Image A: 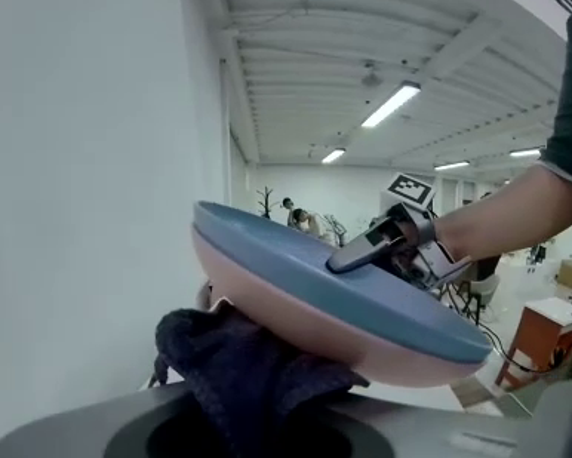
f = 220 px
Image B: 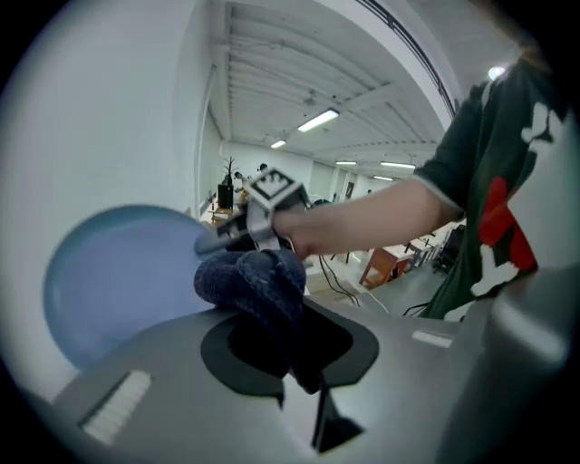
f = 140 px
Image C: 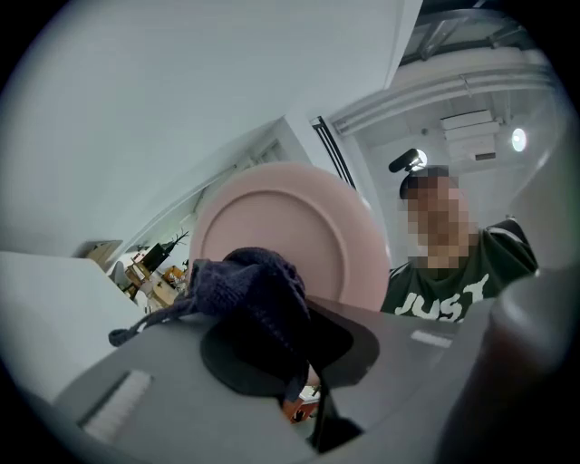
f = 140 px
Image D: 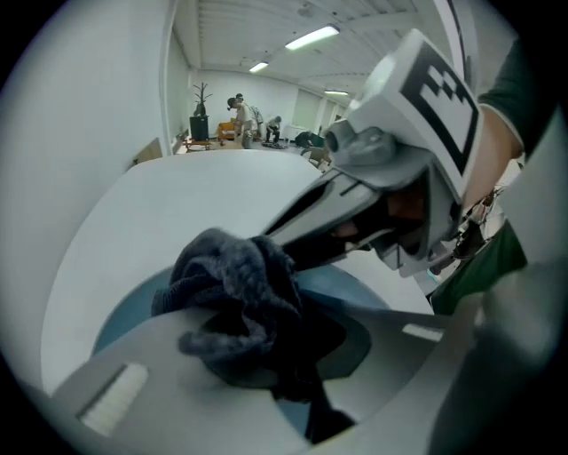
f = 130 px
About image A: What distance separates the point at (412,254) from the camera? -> 0.28 metres
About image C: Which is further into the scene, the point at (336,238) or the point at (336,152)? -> the point at (336,152)
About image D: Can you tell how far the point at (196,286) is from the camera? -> 0.07 metres
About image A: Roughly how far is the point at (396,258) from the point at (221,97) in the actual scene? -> 1.93 metres
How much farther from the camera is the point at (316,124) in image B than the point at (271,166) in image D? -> 1.81 metres
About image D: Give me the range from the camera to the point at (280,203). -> 0.25 metres
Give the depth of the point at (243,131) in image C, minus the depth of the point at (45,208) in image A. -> 0.69 metres
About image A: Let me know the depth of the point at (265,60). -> 2.04 metres
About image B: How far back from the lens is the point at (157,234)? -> 0.17 metres
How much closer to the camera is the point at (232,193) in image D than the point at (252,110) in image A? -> 2.88 metres
